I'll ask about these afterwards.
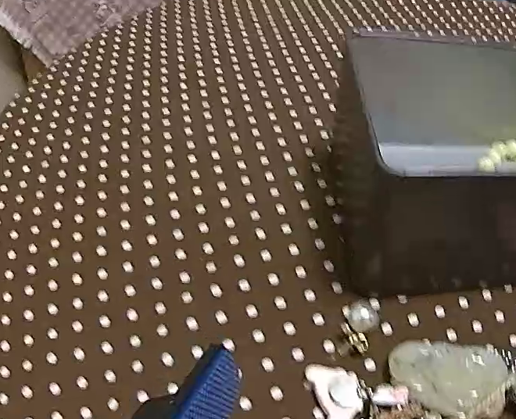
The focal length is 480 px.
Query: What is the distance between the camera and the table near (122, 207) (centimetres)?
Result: The table near (122, 207) sits about 22.3 cm away.
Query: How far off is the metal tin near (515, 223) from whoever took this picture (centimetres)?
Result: I'd say 15.5 cm.
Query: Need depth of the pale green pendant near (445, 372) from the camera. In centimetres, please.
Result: I'd say 15.0 cm.
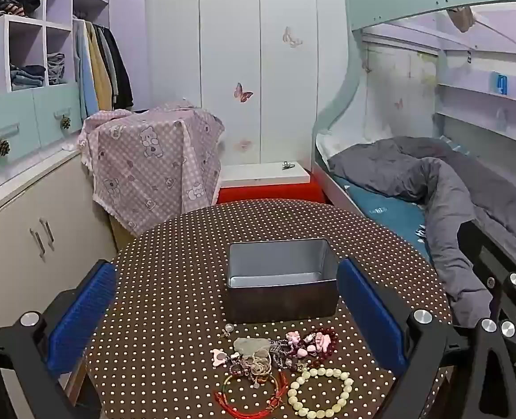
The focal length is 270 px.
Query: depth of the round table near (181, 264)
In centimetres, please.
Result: The round table near (181, 264) sits about 43.9 cm away.
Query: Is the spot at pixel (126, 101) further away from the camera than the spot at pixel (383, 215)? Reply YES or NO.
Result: YES
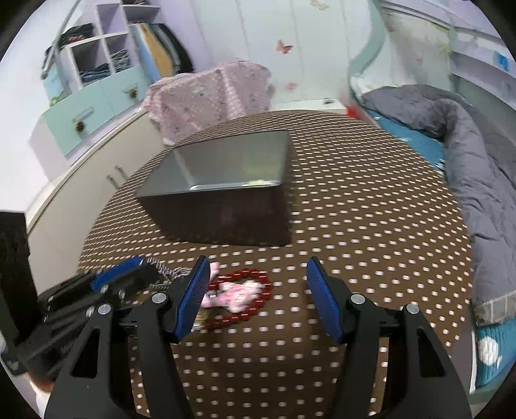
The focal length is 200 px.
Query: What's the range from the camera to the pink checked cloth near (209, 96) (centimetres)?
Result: Close to 85.9 cm.
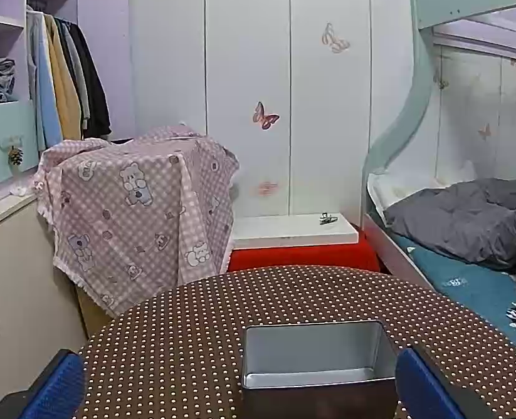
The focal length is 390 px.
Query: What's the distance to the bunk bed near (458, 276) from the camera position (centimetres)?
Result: It's roughly 115.2 cm from the lens.
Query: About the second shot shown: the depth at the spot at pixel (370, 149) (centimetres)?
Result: The depth is 158.6 cm.
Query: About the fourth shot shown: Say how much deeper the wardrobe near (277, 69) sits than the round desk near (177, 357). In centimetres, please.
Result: Approximately 129.5 cm.
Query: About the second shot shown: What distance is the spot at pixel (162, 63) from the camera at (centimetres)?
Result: It's about 149.7 cm away.
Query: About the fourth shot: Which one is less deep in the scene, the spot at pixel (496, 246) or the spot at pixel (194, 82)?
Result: The spot at pixel (496, 246) is closest.
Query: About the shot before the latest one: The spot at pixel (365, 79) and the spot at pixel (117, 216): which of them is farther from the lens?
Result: The spot at pixel (365, 79) is more distant.
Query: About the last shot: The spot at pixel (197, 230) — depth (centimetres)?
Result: It's roughly 111.1 cm from the lens.
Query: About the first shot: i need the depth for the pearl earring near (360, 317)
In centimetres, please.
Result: Looks like 17.0 cm.
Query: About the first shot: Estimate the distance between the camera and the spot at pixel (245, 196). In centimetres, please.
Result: 22.5 cm or so.
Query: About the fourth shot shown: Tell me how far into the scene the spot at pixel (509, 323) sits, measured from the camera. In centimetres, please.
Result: Somewhere near 87.3 cm.
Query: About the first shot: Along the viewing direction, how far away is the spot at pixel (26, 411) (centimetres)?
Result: Estimated at 15.4 cm.
